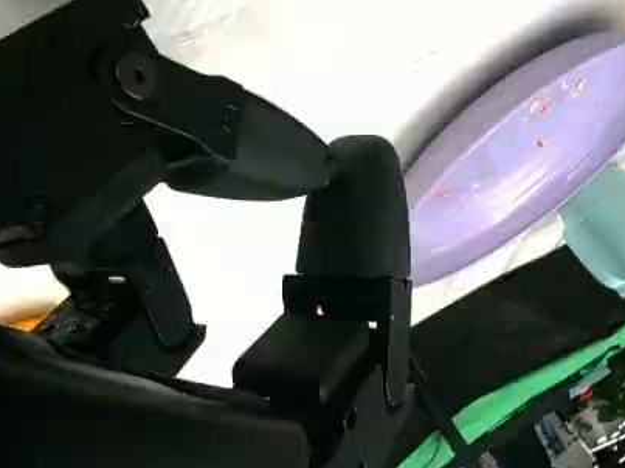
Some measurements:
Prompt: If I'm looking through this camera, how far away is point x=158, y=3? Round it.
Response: The depth is 16 cm.

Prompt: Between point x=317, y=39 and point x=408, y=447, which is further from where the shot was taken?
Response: Point x=408, y=447 sits farther back.

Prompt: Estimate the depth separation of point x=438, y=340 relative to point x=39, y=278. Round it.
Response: By about 71 cm.

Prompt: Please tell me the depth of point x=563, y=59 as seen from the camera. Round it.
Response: The camera is 26 cm from point x=563, y=59.

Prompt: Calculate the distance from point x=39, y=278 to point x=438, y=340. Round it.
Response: It comes to 78 cm.

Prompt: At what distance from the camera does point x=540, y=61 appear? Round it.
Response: I'd estimate 27 cm.

